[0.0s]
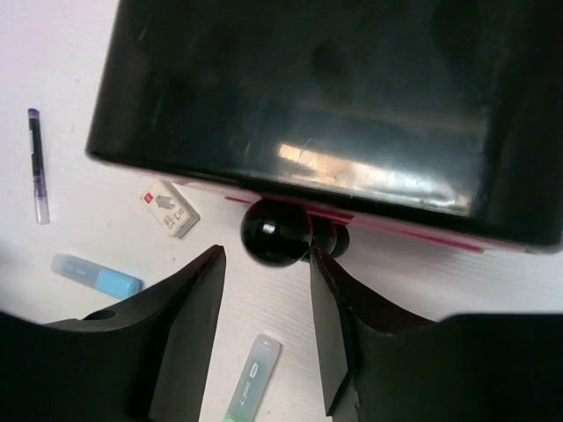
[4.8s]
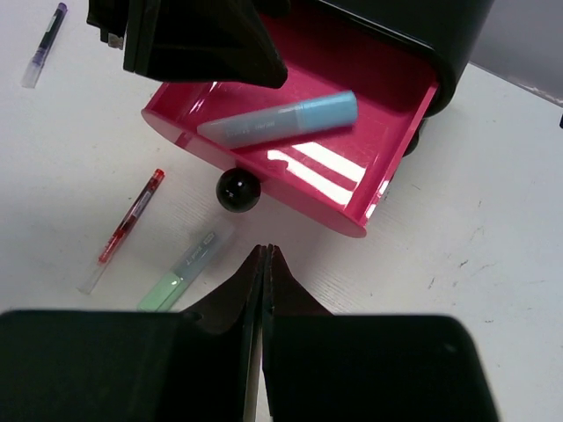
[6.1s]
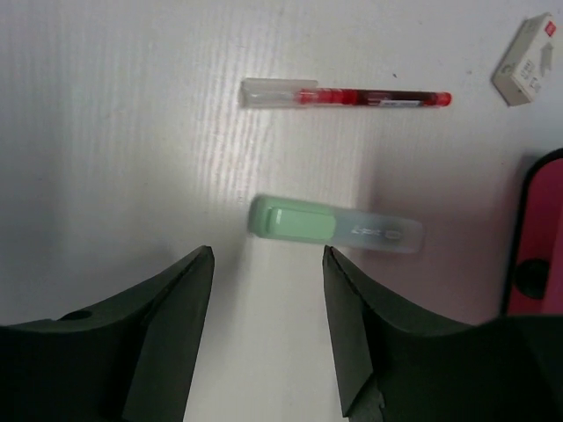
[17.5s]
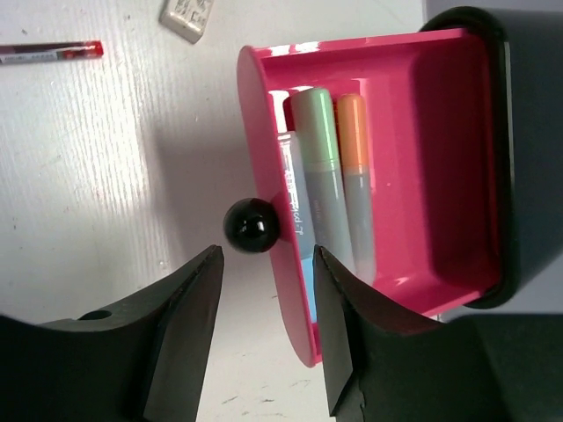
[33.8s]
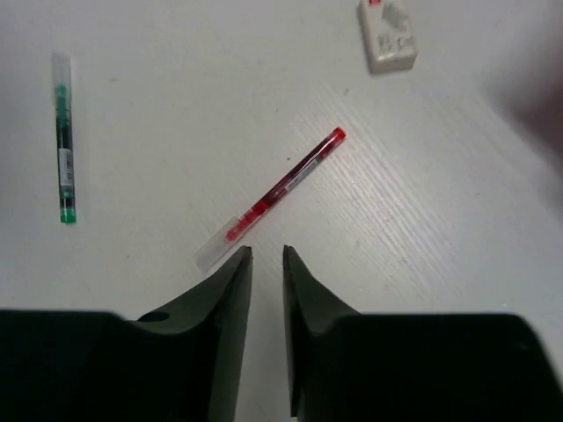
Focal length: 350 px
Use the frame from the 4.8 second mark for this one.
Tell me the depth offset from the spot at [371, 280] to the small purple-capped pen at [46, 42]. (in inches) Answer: about 3.4 inches
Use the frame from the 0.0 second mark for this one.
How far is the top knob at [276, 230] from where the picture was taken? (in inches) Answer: about 5.5 inches
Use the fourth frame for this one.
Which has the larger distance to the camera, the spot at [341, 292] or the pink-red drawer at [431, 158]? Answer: the pink-red drawer at [431, 158]
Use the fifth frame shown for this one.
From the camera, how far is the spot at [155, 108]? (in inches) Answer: about 10.7 inches
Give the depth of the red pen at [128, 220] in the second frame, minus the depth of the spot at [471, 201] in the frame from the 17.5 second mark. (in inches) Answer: 4.5 inches
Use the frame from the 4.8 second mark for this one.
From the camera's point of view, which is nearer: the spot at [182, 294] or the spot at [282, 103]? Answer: the spot at [282, 103]
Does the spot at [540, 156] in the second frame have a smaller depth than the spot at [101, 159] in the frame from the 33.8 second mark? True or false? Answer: false
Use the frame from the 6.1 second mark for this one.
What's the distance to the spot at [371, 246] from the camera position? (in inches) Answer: about 8.7 inches
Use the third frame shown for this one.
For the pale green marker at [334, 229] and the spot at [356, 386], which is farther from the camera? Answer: the pale green marker at [334, 229]
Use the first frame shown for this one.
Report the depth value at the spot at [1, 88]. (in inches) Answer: about 17.5 inches
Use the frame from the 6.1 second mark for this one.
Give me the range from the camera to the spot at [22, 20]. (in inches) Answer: about 5.7 inches
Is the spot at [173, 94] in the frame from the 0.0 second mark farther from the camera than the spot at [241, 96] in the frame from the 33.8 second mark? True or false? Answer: false
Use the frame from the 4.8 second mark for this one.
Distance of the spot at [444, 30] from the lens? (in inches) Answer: about 9.2 inches
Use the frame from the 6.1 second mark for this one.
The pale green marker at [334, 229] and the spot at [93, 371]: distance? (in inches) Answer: about 6.4 inches
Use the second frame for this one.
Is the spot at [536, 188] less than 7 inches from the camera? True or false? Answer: false
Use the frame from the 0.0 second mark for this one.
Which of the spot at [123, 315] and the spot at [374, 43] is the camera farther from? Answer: the spot at [374, 43]
